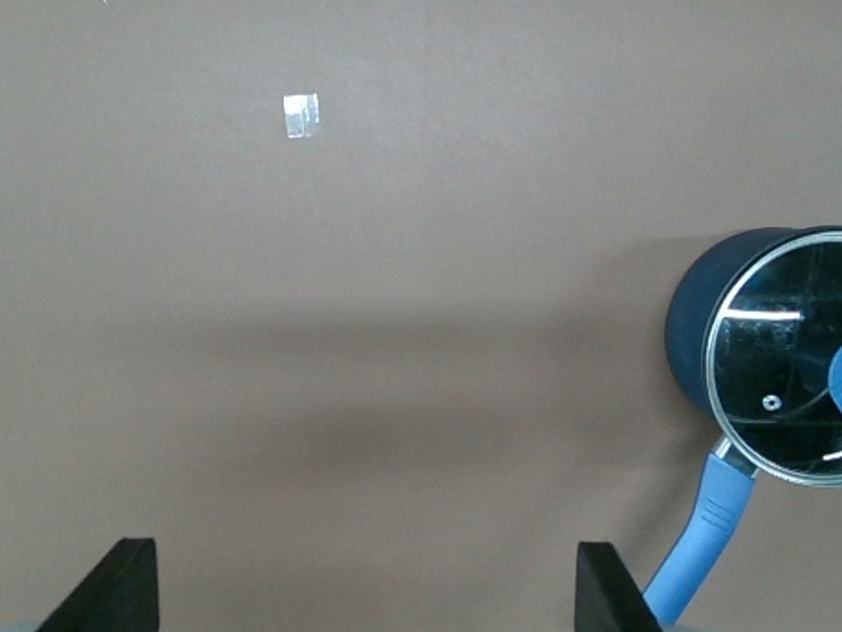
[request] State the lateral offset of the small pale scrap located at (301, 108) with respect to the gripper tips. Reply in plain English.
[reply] 0.072 m left to line up with the small pale scrap located at (301, 108).
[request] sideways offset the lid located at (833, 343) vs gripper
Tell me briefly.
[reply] It's 0.276 m right.
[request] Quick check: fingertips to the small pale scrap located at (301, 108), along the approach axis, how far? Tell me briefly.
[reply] About 0.367 m along the axis.
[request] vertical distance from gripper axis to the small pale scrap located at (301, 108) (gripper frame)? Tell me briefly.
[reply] Go 0.160 m up.
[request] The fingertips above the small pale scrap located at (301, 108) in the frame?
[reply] No.
